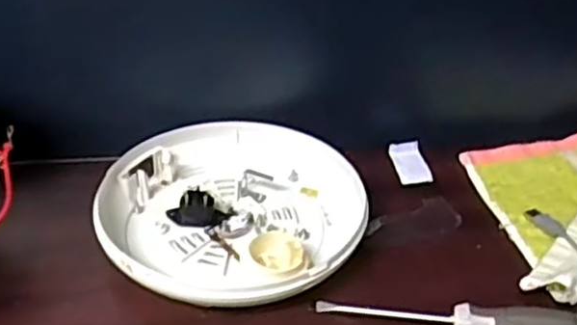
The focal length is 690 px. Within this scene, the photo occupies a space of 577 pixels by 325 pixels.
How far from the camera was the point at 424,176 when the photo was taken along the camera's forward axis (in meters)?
0.628

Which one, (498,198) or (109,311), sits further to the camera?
(498,198)

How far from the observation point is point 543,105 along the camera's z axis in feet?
2.239

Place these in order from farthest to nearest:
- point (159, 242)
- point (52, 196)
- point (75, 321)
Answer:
point (52, 196) > point (159, 242) > point (75, 321)

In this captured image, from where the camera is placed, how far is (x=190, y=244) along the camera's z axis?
527 mm

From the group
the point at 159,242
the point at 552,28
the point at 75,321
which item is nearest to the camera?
the point at 75,321

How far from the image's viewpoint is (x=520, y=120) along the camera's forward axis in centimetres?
69.9

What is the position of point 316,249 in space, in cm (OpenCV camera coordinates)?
(2.1, 6.6, 53.2)

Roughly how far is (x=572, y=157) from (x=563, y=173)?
2.5 cm

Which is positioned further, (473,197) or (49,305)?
(473,197)

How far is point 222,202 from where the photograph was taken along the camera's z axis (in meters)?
0.569

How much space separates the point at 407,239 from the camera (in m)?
0.561

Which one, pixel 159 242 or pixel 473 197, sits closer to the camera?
pixel 159 242

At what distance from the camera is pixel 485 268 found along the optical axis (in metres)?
0.536

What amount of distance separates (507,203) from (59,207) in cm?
37.8

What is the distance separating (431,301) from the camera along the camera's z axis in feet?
1.646

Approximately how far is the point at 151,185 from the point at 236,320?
6.29 inches

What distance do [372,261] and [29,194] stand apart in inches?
11.46

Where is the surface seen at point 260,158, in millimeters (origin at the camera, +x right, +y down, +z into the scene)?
(-25, -3, 619)

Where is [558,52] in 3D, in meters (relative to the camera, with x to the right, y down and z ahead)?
(0.259, -0.106, 0.661)

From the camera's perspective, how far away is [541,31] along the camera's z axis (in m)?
0.663

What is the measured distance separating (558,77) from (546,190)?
0.411ft

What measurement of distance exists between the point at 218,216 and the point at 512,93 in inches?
13.22
